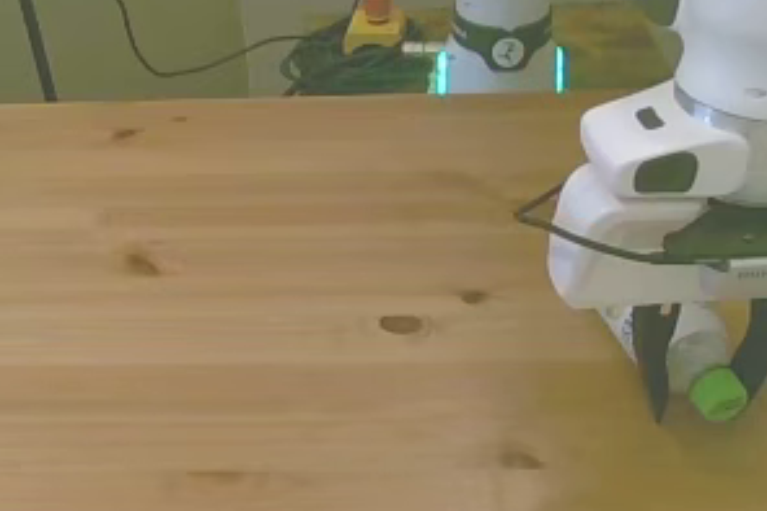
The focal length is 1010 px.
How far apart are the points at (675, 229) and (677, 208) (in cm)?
2.6
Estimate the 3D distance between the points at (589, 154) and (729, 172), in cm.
6.9
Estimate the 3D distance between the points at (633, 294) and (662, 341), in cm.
4.7
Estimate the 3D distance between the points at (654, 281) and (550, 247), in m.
0.058
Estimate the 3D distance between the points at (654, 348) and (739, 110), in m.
0.162
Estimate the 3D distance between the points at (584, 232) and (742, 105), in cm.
10.1
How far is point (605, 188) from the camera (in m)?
0.523
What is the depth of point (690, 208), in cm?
51.9
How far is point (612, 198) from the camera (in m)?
0.516
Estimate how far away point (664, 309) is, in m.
0.572
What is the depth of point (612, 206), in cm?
51.8
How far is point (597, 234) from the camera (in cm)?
53.0
